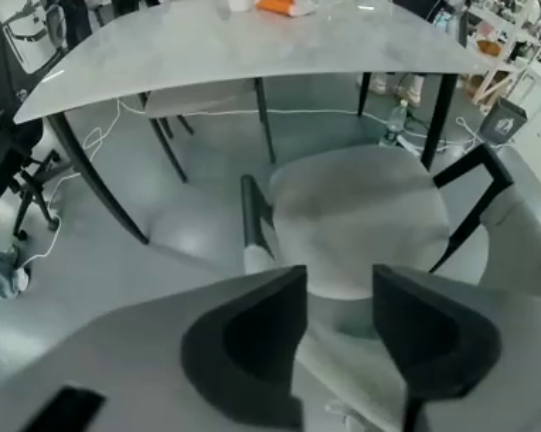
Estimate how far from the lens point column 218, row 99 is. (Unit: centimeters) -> I'd estimate 69 cm.
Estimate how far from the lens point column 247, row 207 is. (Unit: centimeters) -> I'd estimate 29 cm.
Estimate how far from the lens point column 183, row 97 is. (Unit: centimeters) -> I'd estimate 72 cm.
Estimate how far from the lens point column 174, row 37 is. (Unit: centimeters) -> I'd estimate 36 cm.
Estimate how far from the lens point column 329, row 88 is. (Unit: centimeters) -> I'd estimate 132 cm.
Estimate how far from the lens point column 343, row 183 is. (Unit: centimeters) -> I'd estimate 48 cm.
